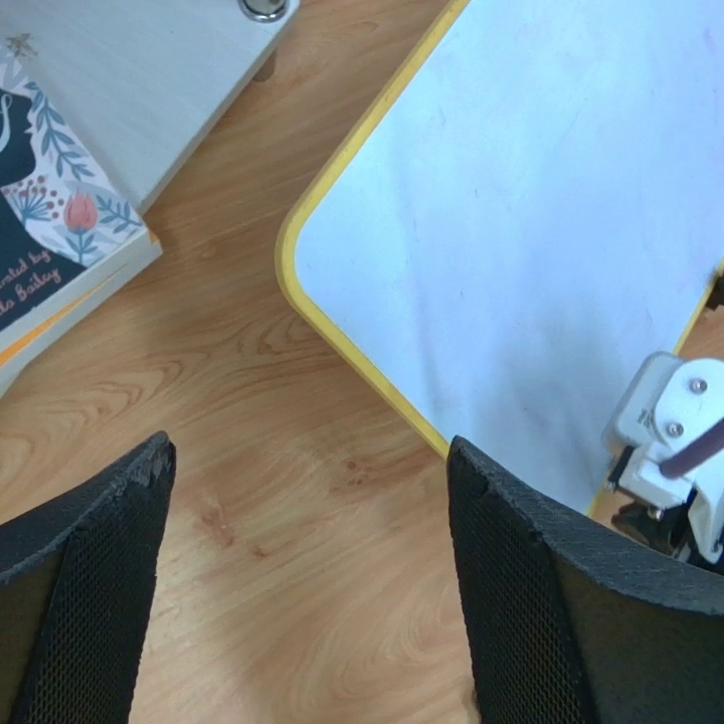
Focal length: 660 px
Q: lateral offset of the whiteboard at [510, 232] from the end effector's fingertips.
9.3cm right
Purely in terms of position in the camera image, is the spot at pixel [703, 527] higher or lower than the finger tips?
lower
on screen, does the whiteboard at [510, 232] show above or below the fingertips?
above
